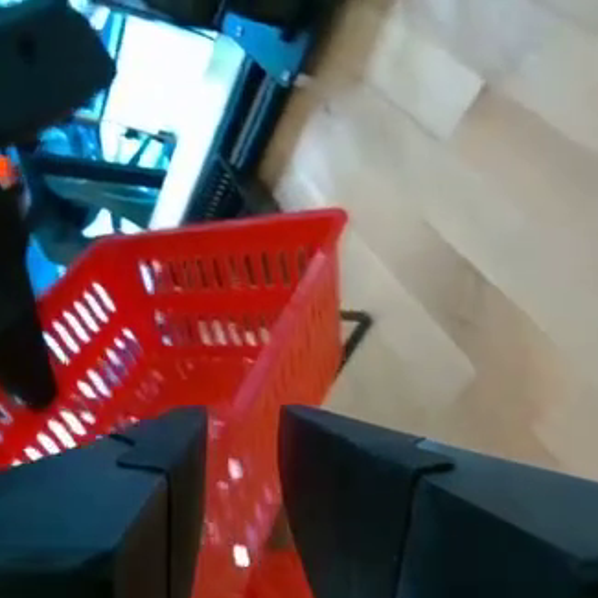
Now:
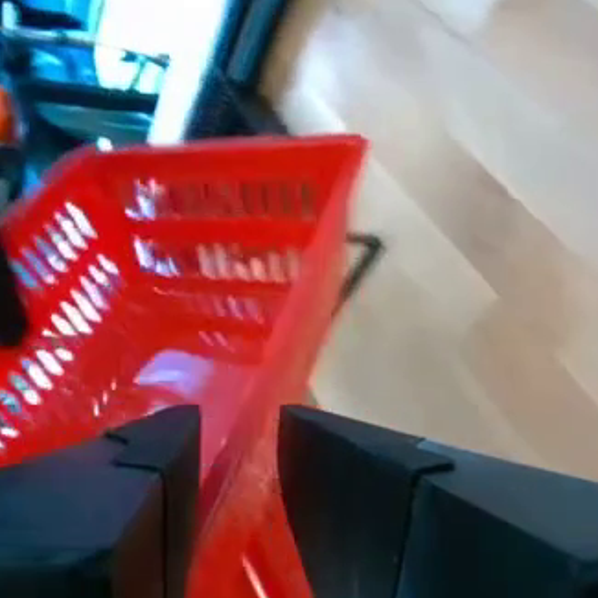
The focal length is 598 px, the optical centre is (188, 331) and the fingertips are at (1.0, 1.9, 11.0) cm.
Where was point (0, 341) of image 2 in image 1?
[30, 403]
